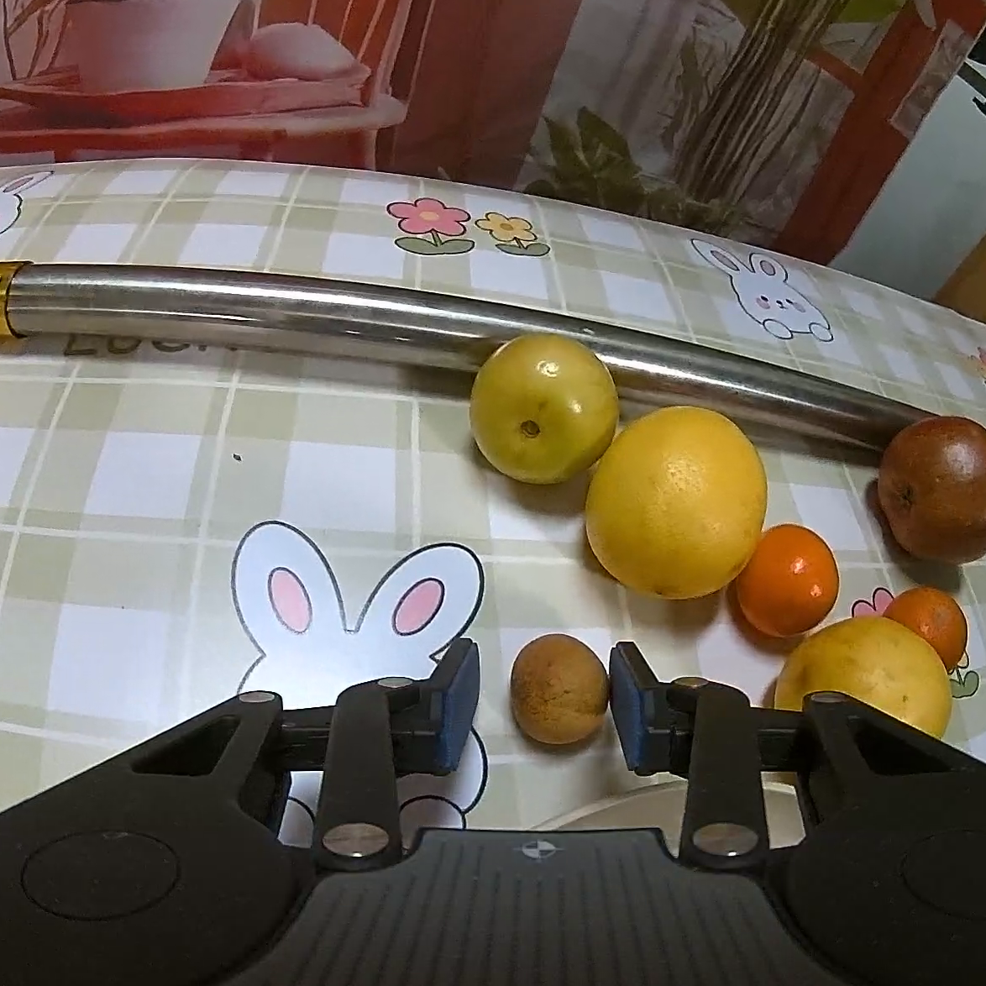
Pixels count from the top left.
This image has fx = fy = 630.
<question>To check whether a tray fits between them, you run a ruler from the green-yellow fruit near x=872, y=659 toward the yellow-green fruit near x=676, y=504. Which way in the picture does it point, left or right?</question>
<answer>Left</answer>
<question>To pass between the small brown round fruit near x=559, y=682 and the green-yellow fruit near x=872, y=659 without going around either, which side of the small brown round fruit near x=559, y=682 should the fingers skim past, right or left?</question>
<answer>Right</answer>
<question>If we cropped this photo down to only its left half, would the yellow-green fruit near x=676, y=504 still be in it?</question>
<answer>No</answer>
